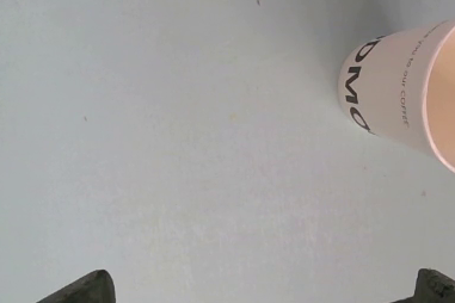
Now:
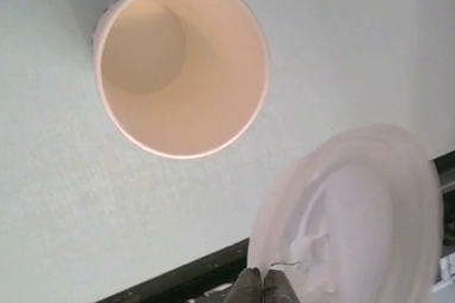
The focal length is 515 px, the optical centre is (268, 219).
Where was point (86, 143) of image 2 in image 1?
[308, 169]
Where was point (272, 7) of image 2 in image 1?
out of view
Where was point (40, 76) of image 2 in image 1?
[289, 97]
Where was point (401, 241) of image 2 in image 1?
out of view
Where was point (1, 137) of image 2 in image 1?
[241, 149]
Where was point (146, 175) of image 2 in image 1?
[349, 211]
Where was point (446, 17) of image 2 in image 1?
out of view
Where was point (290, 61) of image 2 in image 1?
out of view
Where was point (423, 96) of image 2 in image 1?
out of view
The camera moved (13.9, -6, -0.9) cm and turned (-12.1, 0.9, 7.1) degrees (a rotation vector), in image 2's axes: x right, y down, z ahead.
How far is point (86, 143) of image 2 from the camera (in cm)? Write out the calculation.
In image 1: (308, 169)
Lens distortion: small
With the camera's turn undone = (308, 169) rotated by (12.1, -0.9, -7.1) degrees = (288, 51)
Disparity in x = 288 - 86 = 202 px
Pixels from centre = 288 - 268 = 20 px
Depth = (focal length * move right - pixels from centre * move ahead) / disparity = (515 * 13.9 - 20 * (-0.9)) / 202 = (7158.5 - (-18)) / 202 = 7176.5 / 202 = 35.5 cm
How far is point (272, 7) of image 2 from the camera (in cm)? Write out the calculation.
In image 1: out of view, so can't triangulate
Depth ≈ 37.2 cm
